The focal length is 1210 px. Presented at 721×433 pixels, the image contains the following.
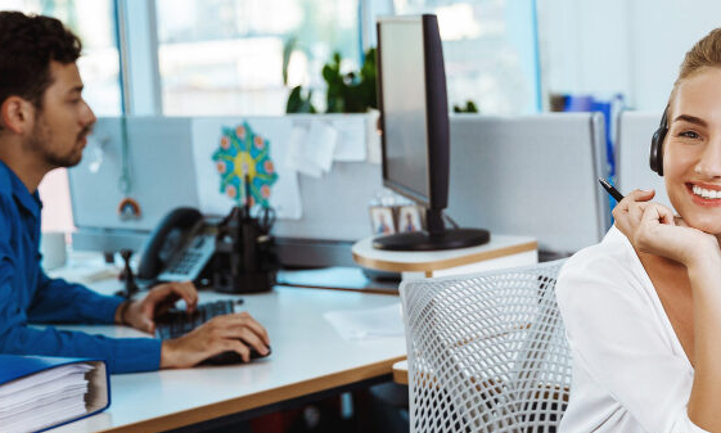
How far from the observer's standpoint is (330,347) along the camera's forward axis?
6.87 ft

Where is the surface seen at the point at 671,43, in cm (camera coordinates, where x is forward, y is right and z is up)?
(587, 153, 85)

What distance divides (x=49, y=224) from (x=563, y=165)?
1805 mm

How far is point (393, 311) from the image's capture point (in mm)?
2313

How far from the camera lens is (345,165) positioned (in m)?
2.85

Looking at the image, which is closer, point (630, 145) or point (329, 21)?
point (630, 145)

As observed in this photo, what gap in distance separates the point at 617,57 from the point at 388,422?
3118 mm

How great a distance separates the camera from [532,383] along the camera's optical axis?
5.52ft

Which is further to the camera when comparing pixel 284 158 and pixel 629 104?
pixel 629 104

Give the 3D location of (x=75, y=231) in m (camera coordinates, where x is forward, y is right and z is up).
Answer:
(3.50, -0.81, -0.04)

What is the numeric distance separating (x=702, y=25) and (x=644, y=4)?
0.32 m

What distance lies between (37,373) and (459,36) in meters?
4.20

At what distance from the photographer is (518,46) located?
227 inches

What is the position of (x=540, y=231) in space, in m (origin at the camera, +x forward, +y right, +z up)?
(2.53, 0.38, -0.03)

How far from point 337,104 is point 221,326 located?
1.03 m

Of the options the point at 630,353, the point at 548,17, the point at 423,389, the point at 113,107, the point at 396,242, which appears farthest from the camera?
the point at 548,17

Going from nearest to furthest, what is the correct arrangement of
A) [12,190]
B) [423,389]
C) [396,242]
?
1. [423,389]
2. [12,190]
3. [396,242]

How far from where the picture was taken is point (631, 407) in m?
1.29

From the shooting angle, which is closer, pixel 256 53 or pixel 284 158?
pixel 284 158

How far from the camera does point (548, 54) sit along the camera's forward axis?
579 cm

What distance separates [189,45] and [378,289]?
2.29 m

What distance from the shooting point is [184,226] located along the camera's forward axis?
2.96m

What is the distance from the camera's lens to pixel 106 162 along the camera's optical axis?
3373 millimetres
